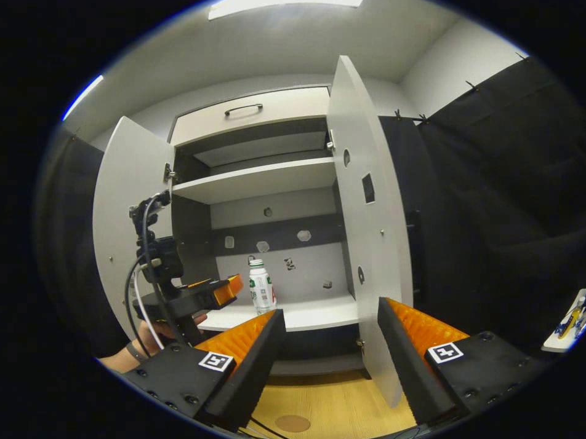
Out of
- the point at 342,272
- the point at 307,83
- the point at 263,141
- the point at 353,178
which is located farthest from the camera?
the point at 307,83

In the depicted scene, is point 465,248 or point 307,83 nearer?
point 465,248

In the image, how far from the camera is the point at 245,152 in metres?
0.710

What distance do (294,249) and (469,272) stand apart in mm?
1017

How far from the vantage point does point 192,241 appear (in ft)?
2.039

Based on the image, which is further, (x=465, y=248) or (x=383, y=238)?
(x=465, y=248)

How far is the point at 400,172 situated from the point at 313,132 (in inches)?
26.63

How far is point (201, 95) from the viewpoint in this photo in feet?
3.868

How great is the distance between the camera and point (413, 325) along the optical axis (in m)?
0.085

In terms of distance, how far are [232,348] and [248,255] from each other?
2.409 ft

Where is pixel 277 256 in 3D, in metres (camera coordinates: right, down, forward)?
(-0.064, 0.169, 0.792)

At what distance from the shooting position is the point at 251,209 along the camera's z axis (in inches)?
31.96

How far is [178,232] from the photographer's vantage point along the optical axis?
0.534 metres

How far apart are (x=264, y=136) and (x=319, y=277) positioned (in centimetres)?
64.1

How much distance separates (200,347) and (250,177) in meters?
0.506

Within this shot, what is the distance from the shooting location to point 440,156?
916mm

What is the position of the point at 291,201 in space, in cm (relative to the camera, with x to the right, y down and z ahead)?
(-0.7, -8.1, 80.6)

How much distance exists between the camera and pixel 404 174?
0.990 metres

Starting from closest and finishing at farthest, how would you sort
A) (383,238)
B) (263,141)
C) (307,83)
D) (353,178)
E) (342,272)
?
(383,238) → (353,178) → (263,141) → (342,272) → (307,83)

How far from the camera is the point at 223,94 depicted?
3.852ft

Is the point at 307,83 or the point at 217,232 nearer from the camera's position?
the point at 217,232

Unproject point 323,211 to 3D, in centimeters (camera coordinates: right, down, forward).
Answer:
(12.3, -3.6, 79.4)

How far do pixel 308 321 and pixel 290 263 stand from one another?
12.39 inches
